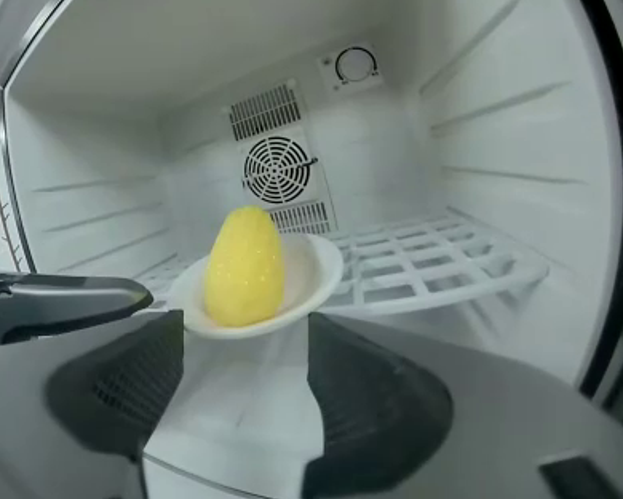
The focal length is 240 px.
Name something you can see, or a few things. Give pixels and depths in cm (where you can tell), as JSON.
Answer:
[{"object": "round fan grille", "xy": [278, 168], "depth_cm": 26.7}, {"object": "corn", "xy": [245, 266]}, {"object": "wire shelf", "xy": [433, 253]}]

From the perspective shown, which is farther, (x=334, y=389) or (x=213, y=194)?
(x=213, y=194)

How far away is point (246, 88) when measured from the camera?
23.9cm

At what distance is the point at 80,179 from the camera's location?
166 millimetres

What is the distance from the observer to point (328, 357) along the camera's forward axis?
0.347 ft

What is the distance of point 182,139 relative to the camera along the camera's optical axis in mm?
270

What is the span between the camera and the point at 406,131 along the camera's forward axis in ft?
0.795

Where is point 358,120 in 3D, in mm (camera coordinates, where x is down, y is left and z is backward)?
(-136, -57, -243)

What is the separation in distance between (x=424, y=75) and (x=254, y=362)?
0.384m

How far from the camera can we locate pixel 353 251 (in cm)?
21.2

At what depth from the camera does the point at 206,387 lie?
0.285m

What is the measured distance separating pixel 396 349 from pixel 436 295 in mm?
60

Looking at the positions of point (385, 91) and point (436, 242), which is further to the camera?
point (385, 91)

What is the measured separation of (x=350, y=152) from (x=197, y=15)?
7.99 inches

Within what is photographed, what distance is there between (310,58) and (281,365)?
0.378 metres

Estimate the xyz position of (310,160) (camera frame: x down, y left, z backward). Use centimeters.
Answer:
(-9.9, -0.2, -26.3)

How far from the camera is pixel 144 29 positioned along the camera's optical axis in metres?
0.105

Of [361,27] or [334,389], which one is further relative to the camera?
[361,27]
